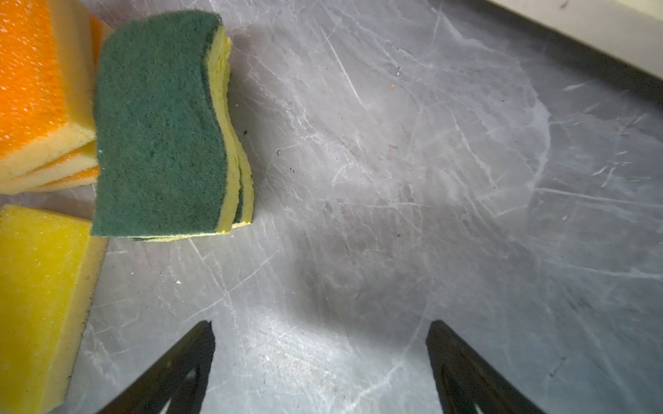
**Question:** Is the gripper lined up with the green-topped sponge located at (173,163) to within 0.05 metres? Answer yes or no.
**Answer:** no

**Question:** Should the TCP slide left or right to align with the yellow sponge located at (51,256)? Answer in a sentence.
**Answer:** It's left for the yellow sponge located at (51,256).

**Question:** What is the remaining forward travel for the fingers to reach the green-topped sponge located at (173,163)? Tell me briefly.
**Answer:** 0.047 metres in the pointing direction.

**Question:** tcp to the yellow sponge located at (51,256) along the approach axis, how far
Tell me briefly.
**Answer:** 0.060 metres forward.

